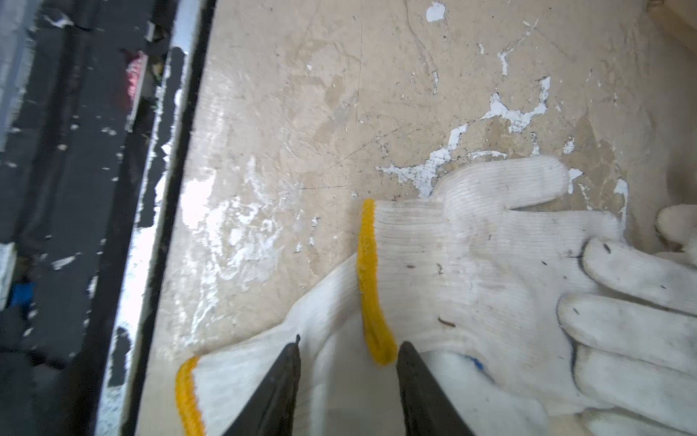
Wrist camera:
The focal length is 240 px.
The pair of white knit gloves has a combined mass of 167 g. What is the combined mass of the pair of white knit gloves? 167 g.
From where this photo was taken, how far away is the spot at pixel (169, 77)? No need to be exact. 12cm.
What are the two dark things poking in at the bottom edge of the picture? They look like the black fingers of the gripper.
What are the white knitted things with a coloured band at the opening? Work gloves.
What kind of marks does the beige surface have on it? It has scuffs and irregular whitish patches that look like chipped or peeling paint.
